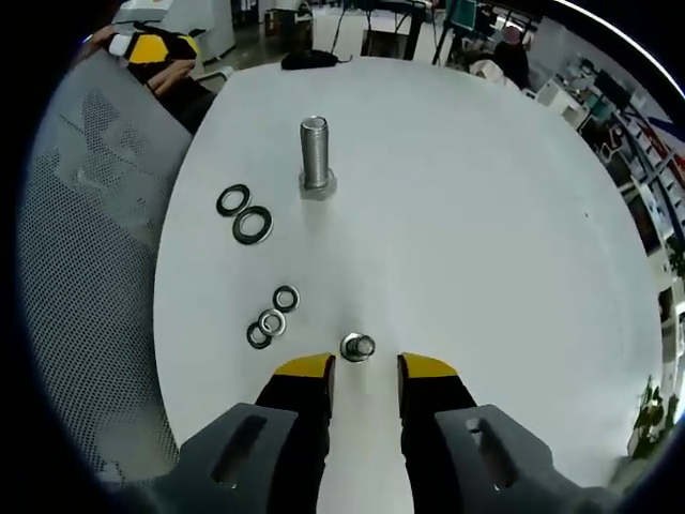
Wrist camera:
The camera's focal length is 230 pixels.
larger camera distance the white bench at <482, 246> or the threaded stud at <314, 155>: The white bench
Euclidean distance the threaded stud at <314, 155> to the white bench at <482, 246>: 16 centimetres
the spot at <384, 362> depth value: 14 centimetres
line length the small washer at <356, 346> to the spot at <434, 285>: 7 centimetres
